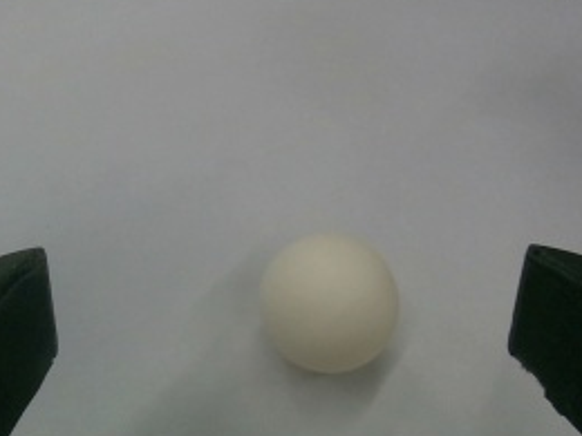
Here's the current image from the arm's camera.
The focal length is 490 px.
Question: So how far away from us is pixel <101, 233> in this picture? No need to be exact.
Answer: It's 7 in away.

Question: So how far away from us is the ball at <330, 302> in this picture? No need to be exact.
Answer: It's 5 in away.

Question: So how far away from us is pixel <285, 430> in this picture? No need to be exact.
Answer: It's 5 in away.

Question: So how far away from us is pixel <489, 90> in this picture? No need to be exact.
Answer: It's 11 in away.

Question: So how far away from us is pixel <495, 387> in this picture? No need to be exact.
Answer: It's 6 in away.

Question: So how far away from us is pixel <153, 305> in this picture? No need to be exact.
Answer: It's 6 in away.

